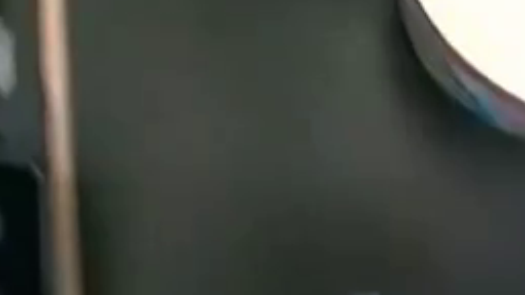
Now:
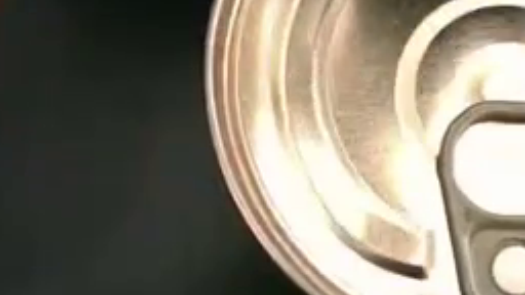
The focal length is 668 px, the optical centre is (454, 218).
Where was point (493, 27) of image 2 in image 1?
out of view
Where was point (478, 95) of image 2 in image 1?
out of view
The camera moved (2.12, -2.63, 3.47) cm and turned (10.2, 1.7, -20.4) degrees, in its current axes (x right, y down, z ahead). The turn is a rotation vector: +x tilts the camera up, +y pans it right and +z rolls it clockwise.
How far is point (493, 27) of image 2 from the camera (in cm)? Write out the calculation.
Match in image 1: out of view, so can't triangulate
Depth by eye ≈ 9.9 cm
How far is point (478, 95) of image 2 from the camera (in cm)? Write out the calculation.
Match in image 1: out of view, so can't triangulate
Depth by eye ≈ 9.8 cm
